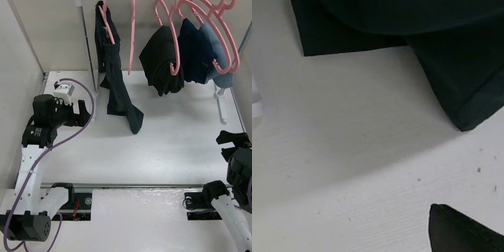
- the table at (x=300, y=215) range from camera: 376 mm
- closer to viewer point (x=345, y=242) vs point (x=498, y=204): Point (x=345, y=242)
- Euclidean the table at (x=300, y=215)–point (x=264, y=32): 193 mm
- point (x=355, y=234) to point (x=275, y=126) dist: 133 mm
- camera-to-point (x=355, y=234) distance: 388 mm
- point (x=282, y=92) z distance from camera: 403 mm
- Euclidean distance point (x=282, y=92) to point (x=498, y=204): 258 mm
